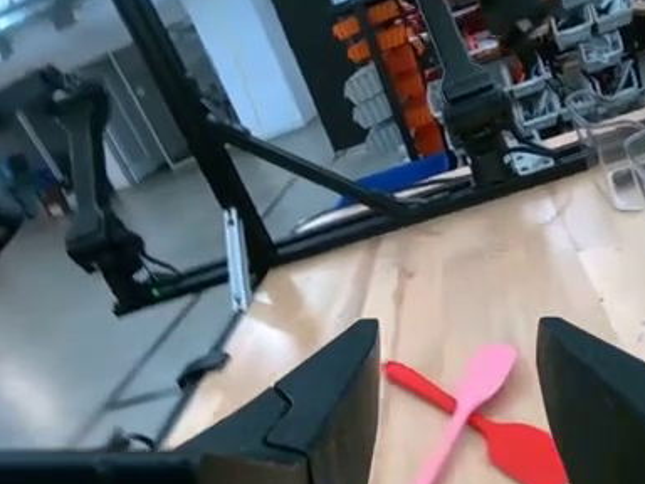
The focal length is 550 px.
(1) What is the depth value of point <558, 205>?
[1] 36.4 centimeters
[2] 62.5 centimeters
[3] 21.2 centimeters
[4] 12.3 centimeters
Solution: 2
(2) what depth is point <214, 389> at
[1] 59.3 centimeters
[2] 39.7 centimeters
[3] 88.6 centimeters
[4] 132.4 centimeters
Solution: 1
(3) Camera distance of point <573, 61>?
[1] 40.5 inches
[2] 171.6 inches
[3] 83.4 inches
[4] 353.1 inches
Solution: 3
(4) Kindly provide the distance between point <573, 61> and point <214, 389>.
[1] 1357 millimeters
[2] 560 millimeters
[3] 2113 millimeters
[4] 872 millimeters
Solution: 3
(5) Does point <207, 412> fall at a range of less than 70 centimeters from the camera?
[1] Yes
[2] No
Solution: 1
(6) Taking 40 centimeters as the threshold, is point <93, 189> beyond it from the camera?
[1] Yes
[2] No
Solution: 1
